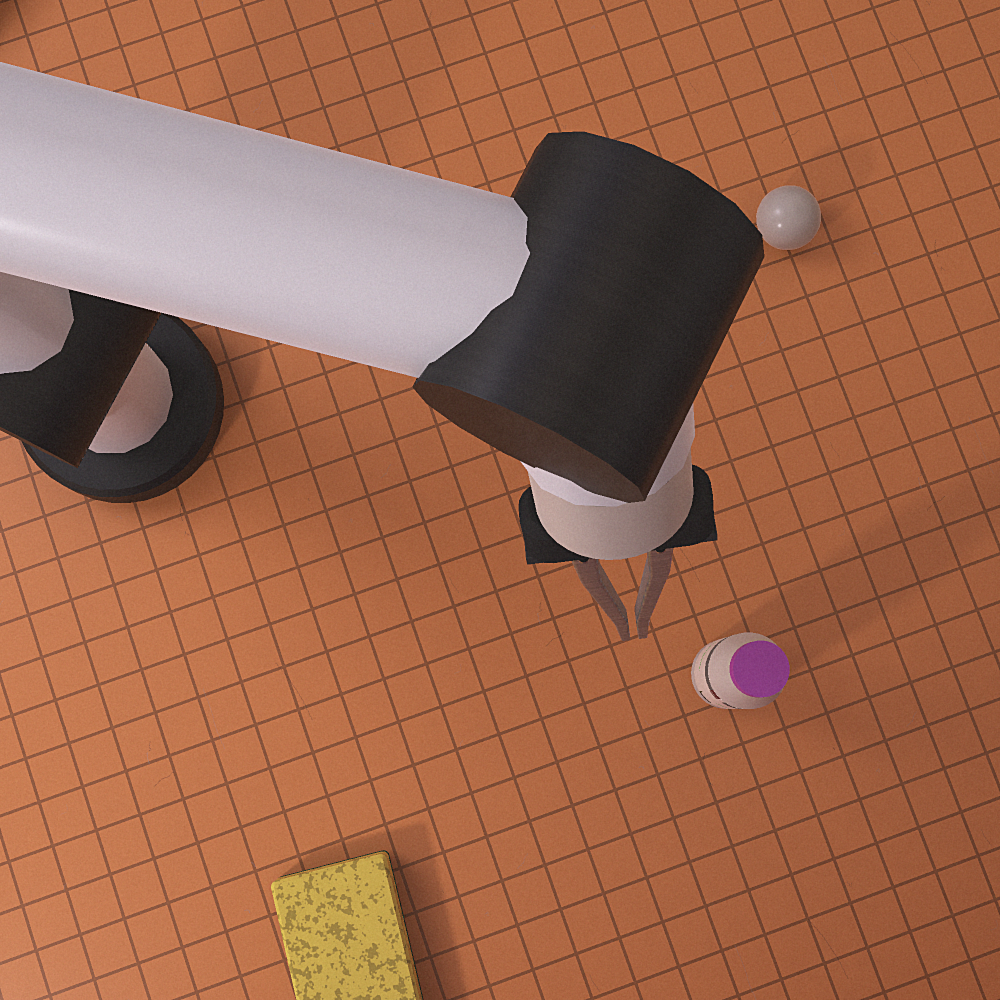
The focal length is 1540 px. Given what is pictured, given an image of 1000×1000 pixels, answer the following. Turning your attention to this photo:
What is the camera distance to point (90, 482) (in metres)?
0.919

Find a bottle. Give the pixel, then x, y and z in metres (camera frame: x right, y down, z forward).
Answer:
(740, 671), at (0.127, 0.091, 0.815)

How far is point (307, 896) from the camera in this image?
2.935ft

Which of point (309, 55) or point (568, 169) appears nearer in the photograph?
point (568, 169)

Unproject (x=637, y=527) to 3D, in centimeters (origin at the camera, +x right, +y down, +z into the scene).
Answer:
(5.6, 1.1, 62.3)

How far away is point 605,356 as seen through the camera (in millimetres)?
518

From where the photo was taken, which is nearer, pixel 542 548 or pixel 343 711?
pixel 542 548

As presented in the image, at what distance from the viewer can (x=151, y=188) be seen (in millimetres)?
517

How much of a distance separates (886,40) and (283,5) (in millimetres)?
391

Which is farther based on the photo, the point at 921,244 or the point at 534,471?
the point at 921,244

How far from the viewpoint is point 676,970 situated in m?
0.917

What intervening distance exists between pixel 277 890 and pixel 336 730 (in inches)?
3.95

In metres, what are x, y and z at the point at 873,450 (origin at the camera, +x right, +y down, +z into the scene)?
(0.233, -0.031, 0.959)

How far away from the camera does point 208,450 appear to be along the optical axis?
0.947m

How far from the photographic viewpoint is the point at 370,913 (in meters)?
0.894

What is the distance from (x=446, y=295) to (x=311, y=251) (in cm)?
4.8

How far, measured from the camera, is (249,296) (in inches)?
20.88

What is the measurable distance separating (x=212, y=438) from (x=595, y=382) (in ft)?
1.556
